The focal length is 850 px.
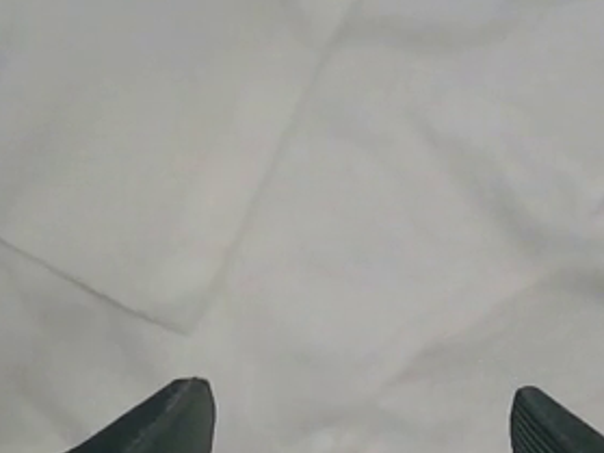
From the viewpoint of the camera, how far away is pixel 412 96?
322mm

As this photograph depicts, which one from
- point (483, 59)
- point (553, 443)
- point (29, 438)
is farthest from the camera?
point (483, 59)

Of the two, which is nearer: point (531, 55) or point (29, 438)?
point (29, 438)

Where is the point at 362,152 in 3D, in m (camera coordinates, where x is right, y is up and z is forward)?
(0.023, 0.027, 0.320)

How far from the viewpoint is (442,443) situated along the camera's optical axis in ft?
1.08

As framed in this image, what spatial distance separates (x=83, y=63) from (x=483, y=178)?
0.15 metres

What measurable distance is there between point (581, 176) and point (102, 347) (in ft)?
0.64

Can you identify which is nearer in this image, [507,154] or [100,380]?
[100,380]

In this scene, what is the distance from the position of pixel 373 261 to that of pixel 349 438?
2.73 inches

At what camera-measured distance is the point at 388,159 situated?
1.054 ft

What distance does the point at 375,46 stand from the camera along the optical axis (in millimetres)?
319

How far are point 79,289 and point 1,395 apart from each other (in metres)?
0.05

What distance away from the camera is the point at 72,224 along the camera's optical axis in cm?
30.4

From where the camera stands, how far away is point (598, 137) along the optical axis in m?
0.34

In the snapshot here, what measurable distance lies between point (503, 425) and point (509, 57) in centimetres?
14.5

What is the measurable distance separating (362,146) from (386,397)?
0.10m

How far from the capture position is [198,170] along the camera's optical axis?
0.31 m

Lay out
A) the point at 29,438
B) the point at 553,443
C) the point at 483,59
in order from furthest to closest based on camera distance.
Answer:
1. the point at 483,59
2. the point at 29,438
3. the point at 553,443

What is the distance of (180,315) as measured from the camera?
1.021ft

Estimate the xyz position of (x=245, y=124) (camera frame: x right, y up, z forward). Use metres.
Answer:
(-0.020, 0.036, 0.312)

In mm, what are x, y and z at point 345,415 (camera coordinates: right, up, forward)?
(17, -73, 323)

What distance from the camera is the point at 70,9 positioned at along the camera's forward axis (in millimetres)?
301

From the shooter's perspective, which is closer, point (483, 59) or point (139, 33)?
point (139, 33)
